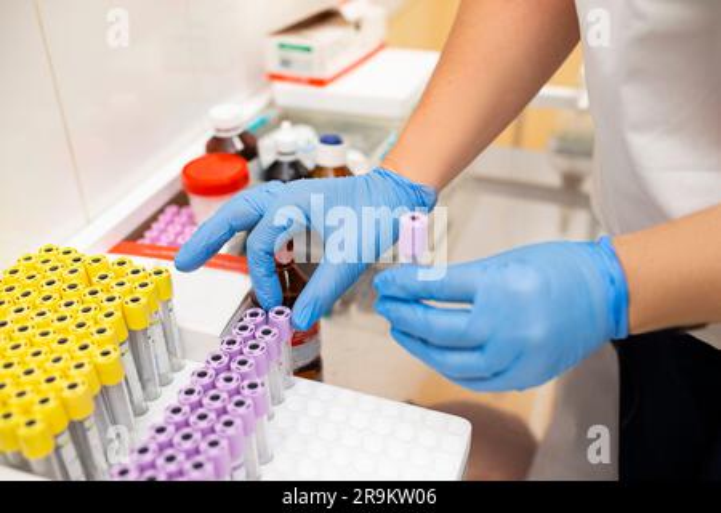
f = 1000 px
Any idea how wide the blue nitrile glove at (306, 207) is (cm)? 9.3 cm
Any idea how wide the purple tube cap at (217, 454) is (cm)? 1.3 cm
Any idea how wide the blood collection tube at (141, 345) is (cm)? 1.3 cm
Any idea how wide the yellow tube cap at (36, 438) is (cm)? 1.9 cm
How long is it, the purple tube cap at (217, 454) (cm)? 2.6 cm
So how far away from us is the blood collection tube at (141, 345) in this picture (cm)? 62.7 cm
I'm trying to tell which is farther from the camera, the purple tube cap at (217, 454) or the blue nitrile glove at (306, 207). the blue nitrile glove
